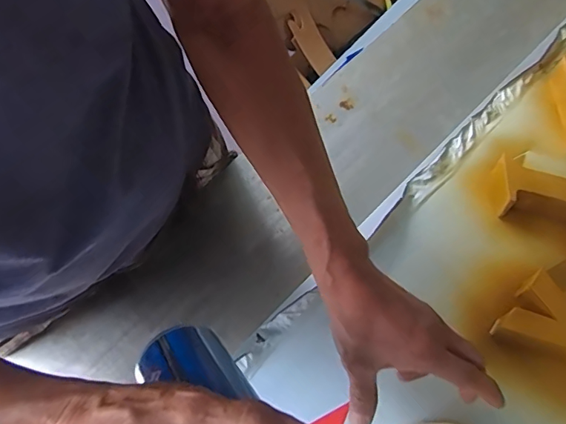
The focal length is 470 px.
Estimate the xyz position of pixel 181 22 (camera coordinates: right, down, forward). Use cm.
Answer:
(-7.8, -14.6, 36.7)

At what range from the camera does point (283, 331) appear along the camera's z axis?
46.3 centimetres

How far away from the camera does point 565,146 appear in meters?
0.51

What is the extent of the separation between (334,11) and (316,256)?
134.3 centimetres

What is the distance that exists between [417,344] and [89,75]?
282 mm

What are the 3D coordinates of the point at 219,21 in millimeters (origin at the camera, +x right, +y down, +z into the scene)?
(-44, -135, 335)

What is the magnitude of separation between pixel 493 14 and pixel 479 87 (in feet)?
0.48

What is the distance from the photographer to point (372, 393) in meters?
0.38

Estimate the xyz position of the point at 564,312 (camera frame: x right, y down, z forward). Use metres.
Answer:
(0.253, 0.090, 0.404)

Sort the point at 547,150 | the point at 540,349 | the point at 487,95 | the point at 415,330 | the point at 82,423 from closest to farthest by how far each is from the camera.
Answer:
the point at 82,423 < the point at 415,330 < the point at 540,349 < the point at 547,150 < the point at 487,95

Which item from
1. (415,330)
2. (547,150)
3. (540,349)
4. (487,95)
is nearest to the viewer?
(415,330)

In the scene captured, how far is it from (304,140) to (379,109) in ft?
0.88

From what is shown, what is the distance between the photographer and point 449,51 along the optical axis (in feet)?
2.11

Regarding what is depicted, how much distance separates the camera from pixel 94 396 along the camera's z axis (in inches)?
10.60

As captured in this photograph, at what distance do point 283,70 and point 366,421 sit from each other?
292 mm

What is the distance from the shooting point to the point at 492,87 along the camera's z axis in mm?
586

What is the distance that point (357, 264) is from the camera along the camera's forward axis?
0.37m

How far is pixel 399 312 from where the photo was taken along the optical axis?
356mm

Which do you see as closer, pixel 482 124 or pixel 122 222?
pixel 122 222

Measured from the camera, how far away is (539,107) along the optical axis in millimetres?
555

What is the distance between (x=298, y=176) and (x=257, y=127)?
5.0 centimetres

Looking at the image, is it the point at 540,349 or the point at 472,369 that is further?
the point at 540,349

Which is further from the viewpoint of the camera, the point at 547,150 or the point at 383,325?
the point at 547,150
